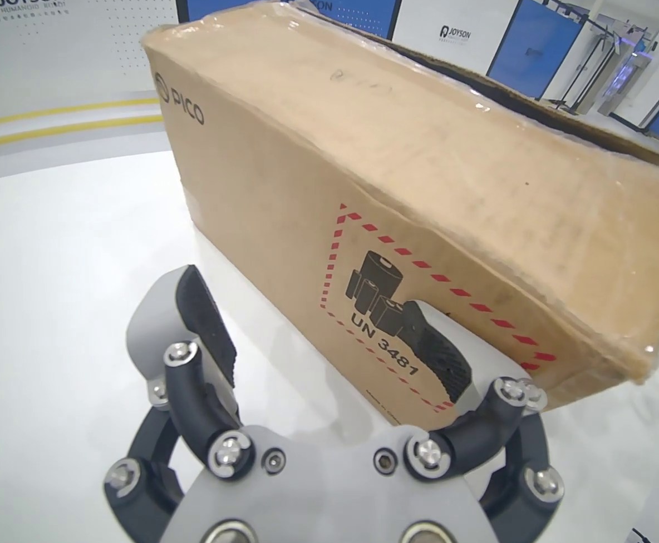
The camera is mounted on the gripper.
Question: how far away is the spot at pixel 584,402 from the camera in this shot
Answer: I'd estimate 23 cm.

Question: how far away is the spot at pixel 431,14 from the camera in this shot
Answer: I'd estimate 199 cm.

Question: how far away is the spot at pixel 505,15 from the camera in this shot
Answer: I'd estimate 223 cm.

Question: how far away is the spot at pixel 54,334 from the camera in this shot
Answer: I'd estimate 20 cm.

